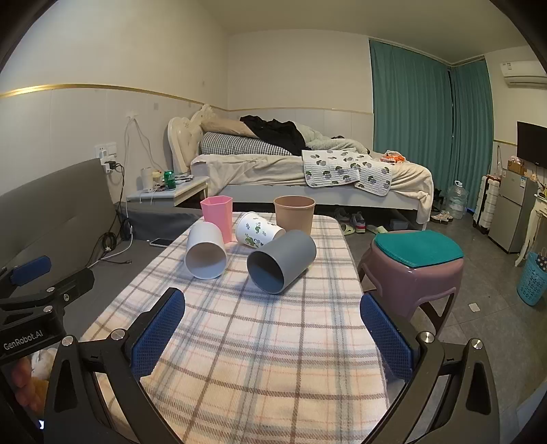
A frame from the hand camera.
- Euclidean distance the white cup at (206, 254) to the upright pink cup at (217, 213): 9.7 centimeters
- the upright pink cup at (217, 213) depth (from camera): 42.0 centimeters
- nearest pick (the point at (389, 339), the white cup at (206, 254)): The point at (389, 339)
